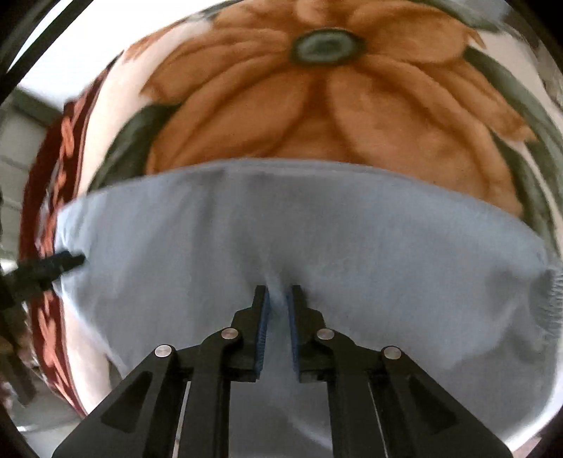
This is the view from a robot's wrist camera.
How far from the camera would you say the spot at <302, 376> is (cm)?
Around 6.5 centimetres.
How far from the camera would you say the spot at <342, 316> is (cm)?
Around 10.1 centimetres.
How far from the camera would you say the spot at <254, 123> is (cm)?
Around 16.8 centimetres.
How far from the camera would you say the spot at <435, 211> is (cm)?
Around 9.4 centimetres.
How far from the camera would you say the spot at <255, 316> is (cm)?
Around 8.9 centimetres.
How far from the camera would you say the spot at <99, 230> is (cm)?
Around 17.6 centimetres.
